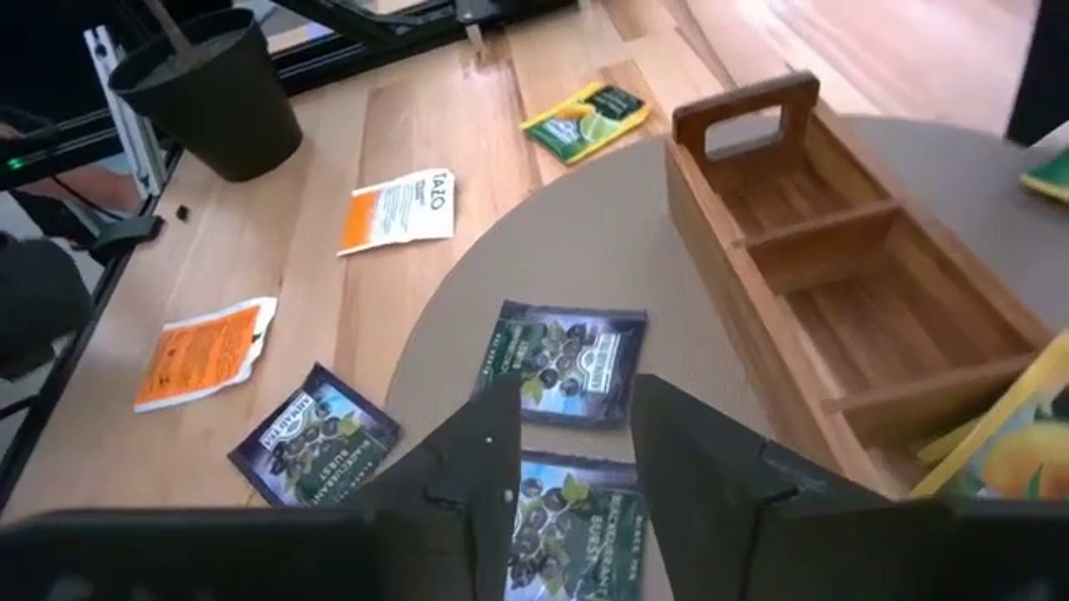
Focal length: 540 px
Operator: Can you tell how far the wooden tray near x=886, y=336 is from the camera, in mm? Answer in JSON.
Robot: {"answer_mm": 226}
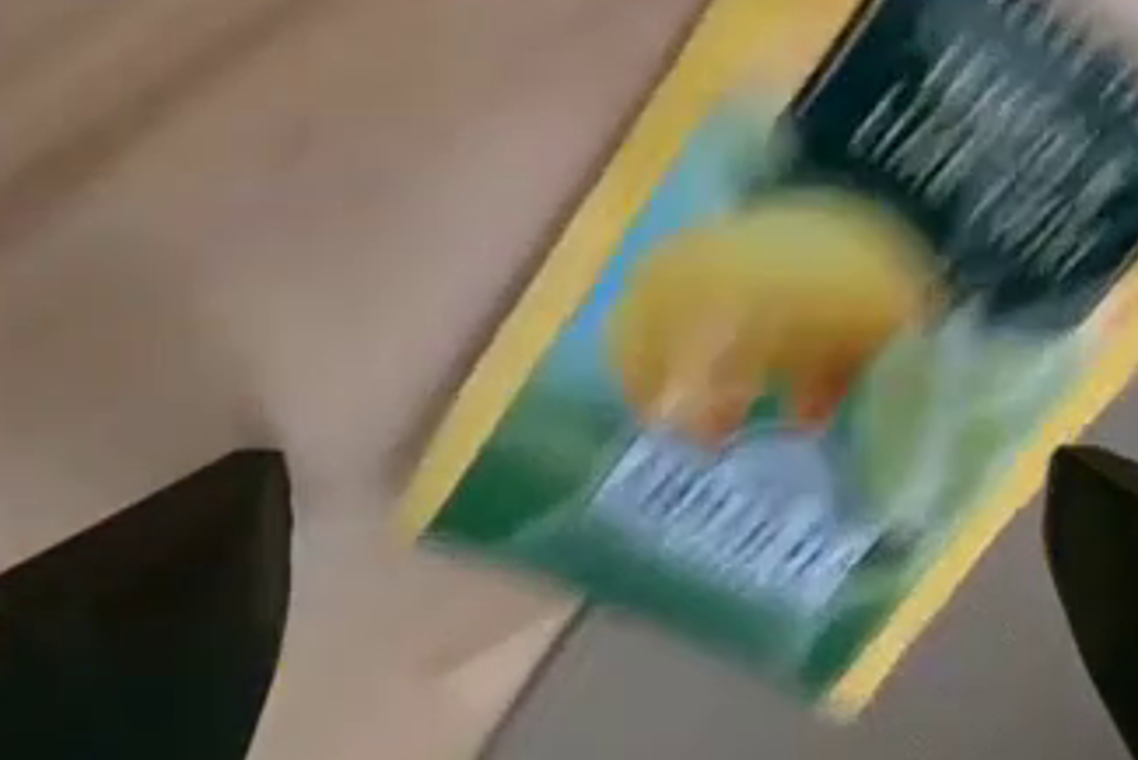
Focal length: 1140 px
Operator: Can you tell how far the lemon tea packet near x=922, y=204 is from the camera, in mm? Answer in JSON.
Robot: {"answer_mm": 101}
